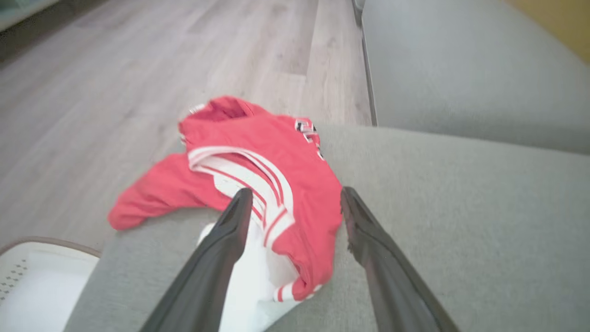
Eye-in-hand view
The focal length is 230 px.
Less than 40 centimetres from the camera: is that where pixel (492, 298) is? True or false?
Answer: true
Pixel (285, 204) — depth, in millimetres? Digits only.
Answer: 228
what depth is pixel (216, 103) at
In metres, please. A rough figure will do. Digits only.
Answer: 0.33
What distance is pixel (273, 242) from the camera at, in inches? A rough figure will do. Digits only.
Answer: 7
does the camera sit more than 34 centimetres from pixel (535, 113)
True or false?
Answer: true
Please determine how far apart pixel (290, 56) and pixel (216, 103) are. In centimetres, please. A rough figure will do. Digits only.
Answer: 100
